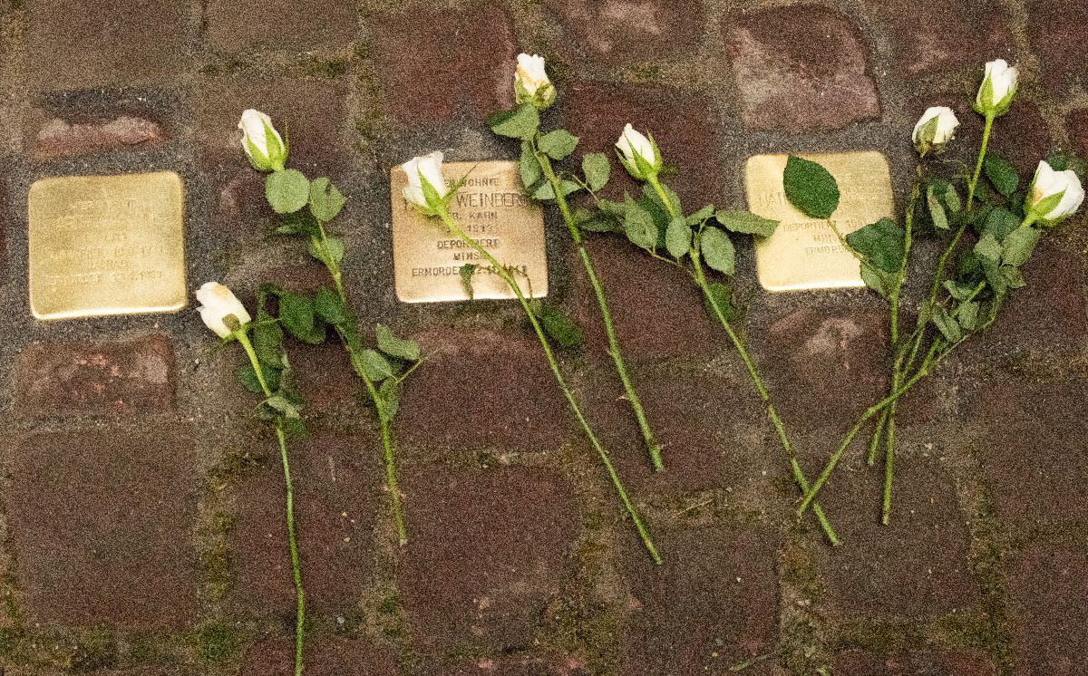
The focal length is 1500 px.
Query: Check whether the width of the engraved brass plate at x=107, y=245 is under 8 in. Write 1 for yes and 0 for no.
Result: 1
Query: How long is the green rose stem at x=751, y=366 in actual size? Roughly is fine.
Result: The longest side of the green rose stem at x=751, y=366 is approximately 10 in.
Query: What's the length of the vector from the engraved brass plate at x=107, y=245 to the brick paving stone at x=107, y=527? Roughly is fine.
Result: The distance separating the engraved brass plate at x=107, y=245 and the brick paving stone at x=107, y=527 is roughly 7 in.
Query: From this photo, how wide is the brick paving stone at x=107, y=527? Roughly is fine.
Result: The brick paving stone at x=107, y=527 is roughly 5 in across.
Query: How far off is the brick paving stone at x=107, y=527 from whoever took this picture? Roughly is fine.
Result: The camera is separated from the brick paving stone at x=107, y=527 by 37 in.
